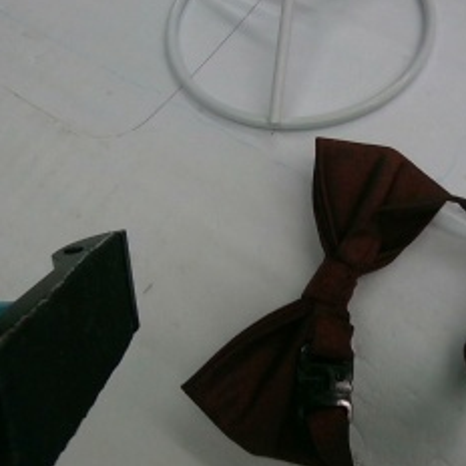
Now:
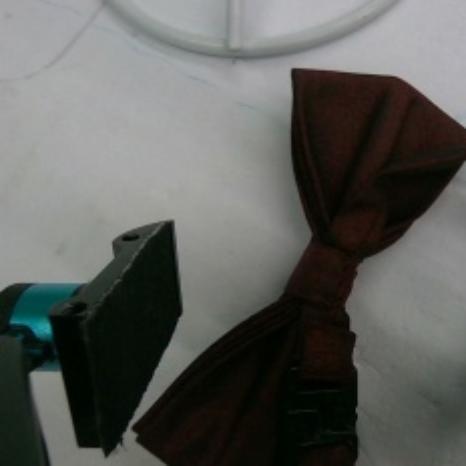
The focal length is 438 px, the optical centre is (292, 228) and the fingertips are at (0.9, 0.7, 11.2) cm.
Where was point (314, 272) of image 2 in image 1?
[325, 279]
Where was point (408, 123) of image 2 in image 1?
[398, 180]
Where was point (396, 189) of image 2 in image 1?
[388, 227]
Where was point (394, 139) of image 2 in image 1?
[387, 190]
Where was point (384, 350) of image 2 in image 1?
[376, 349]
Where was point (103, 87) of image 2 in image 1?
[174, 145]
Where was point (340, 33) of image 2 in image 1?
[352, 116]
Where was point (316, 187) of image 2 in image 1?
[329, 220]
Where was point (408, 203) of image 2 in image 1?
[397, 237]
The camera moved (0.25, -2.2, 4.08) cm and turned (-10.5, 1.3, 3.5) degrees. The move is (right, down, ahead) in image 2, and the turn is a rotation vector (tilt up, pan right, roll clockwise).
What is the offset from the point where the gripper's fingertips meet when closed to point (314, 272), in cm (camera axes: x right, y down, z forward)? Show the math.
In image 1: (325, 279)
Lens distortion: small
With the camera's turn undone = (325, 279) rotated by (10.5, -1.3, -3.5) degrees = (315, 197)
Parallax in y = 197 − 272 = -75 px
Pixels from centre = 197 − 228 = -31 px
Depth = (focal length × move down − pixels from centre × move ahead) ÷ parallax = (438 × (-2.2) − (-31) × 4.08) ÷ (-75) = (-963.6 − (-126.48)) ÷ (-75) = -837.12 ÷ (-75) = 11.2 cm
Right of the camera = (x − centre x) × depth ÷ focal length = (314 − 292) × 11.2 ÷ 438 = 0.6 cm
Down from the camera = (y − centre y) × depth ÷ focal length = (272 − 228) × 11.2 ÷ 438 = 1.1 cm
From the fingertips = (right, down, depth) − fingertips = (0.6, 1.1, 11.2) − (0.9, 0.7, 11.2) = (-0.3, 0.4, 0.0) cm
Between the fingers? yes
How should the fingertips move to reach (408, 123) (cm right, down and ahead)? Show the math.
In image 1: (398, 180)
Lens distortion: small
With the camera's turn undone = (398, 180) rotated by (10.5, -1.3, -3.5) degrees = (386, 90)
Parallax in y = 90 − 123 = -33 px
Pixels from centre = 90 − 228 = -138 px
Depth = (focal length × move down − pixels from centre × move ahead) ÷ parallax = (438 × (-2.2) − (-138) × 4.08) ÷ (-33) = (-963.6 − (-563.04)) ÷ (-33) = -400.56 ÷ (-33) = 12.1 cm
Right of the camera = (x − centre x) × depth ÷ focal length = (408 − 292) × 12.1 ÷ 438 = 3.2 cm
Down from the camera = (y − centre y) × depth ÷ focal length = (123 − 228) × 12.1 ÷ 438 = -2.9 cm
From the fingertips = (right, down, depth) − fingertips = (3.2, -2.9, 12.1) − (0.9, 0.7, 11.2) = (2.3, -3.6, 0.9) cm
Between the fingers? no
